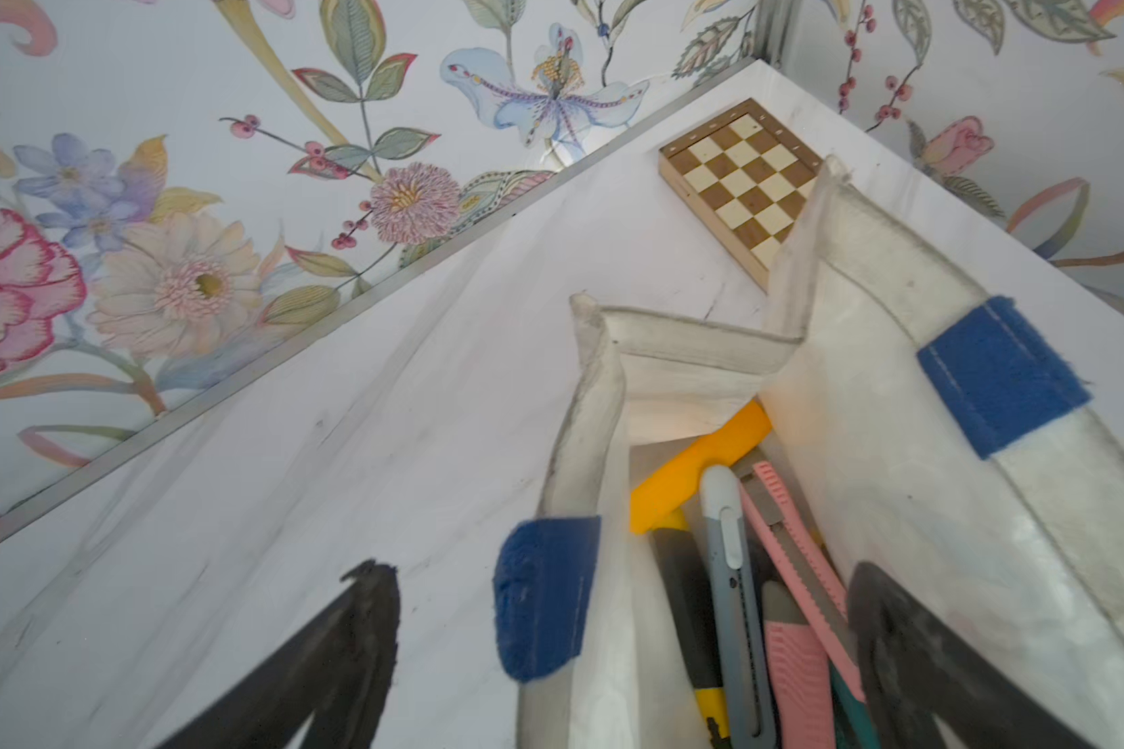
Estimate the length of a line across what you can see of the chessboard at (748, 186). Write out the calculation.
Real size ≈ 12.8 cm
Endpoints: (705, 225), (799, 140)
Apparent size = √((799 - 705)² + (225 - 140)²) = 127 px
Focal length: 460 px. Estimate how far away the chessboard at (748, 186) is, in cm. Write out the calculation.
Distance from the camera = focal length × real size / apparent size = 460 × 12.8 / 127 = 46.4 cm
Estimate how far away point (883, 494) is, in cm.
18.9
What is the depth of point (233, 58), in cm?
30.4
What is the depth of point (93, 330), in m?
0.35
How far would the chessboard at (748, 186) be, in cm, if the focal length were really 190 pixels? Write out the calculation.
Distance from the camera = focal length × real size / apparent size = 190 × 12.8 / 127 = 19.1 cm
